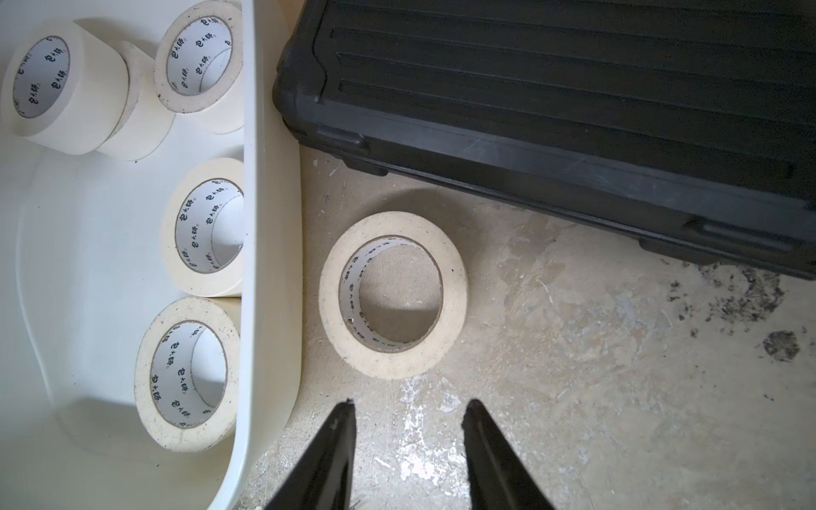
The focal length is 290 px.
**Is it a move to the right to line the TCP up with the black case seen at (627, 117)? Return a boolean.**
true

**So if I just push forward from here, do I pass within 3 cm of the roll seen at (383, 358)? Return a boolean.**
false

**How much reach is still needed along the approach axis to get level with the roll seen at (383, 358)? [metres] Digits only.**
0.090

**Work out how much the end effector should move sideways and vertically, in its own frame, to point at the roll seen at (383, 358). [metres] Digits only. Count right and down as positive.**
[-0.017, 0.066]

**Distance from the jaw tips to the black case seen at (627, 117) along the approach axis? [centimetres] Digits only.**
10.2

